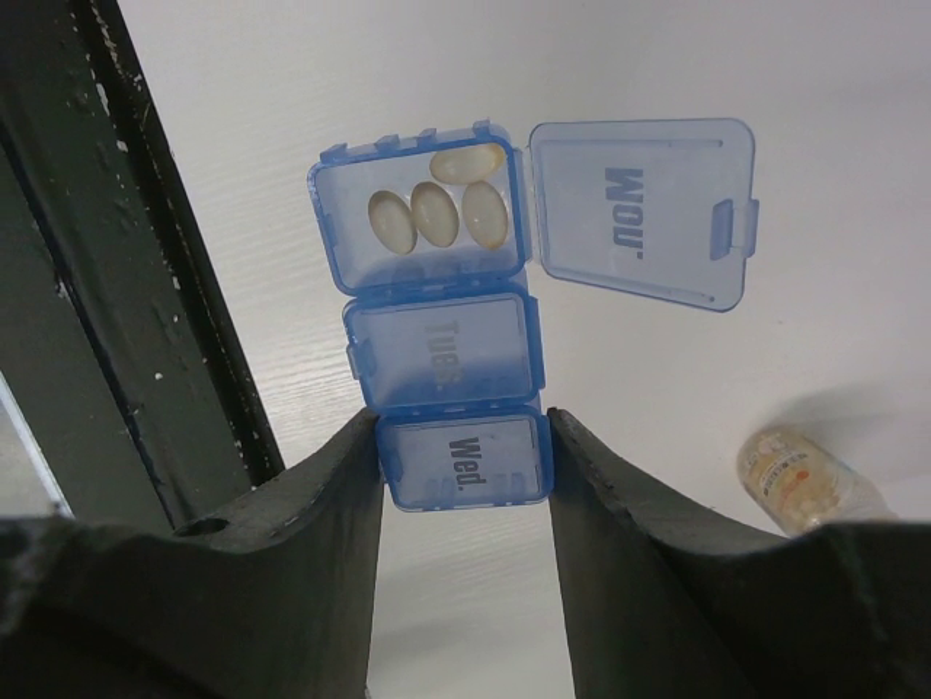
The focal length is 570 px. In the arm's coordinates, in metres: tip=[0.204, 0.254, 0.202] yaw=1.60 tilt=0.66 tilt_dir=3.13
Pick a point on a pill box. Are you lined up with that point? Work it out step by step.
Pill box: at (434, 367)
Spot straight below the gripper: (467, 417)
Error right in the image ≈ -0.006 m
Error up in the image ≈ 0.020 m
Image right, in the arm's axes = (cos(yaw), sin(yaw)) = (cos(1.60), sin(1.60)) = (-0.029, 1.000)
Image up, in the arm's axes = (-sin(yaw), cos(yaw)) = (-1.000, -0.029)
Move = error right * image right + error up * image up = -0.006 * (-0.029, 1.000) + 0.020 * (-1.000, -0.029) = (-0.020, -0.007) m
New position = tip + move = (0.204, 0.254) + (-0.020, -0.007) = (0.184, 0.247) m
Length of the move = sqrt((-0.020)^2 + (-0.007)^2) = 0.021 m
Lined up (within 0.02 m)? 0.021 >= 0.02, so no
